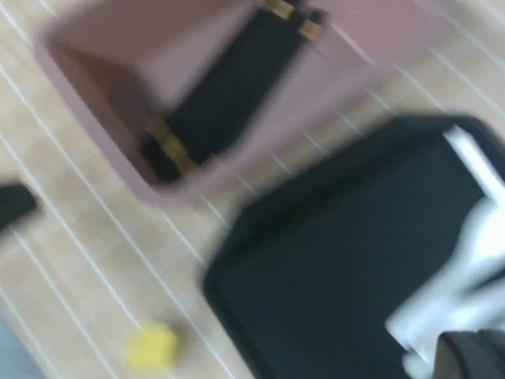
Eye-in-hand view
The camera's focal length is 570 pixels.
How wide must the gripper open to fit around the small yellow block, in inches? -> ~1.6 inches
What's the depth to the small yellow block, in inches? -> ~18.2 inches
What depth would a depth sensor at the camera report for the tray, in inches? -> ~19.6 inches
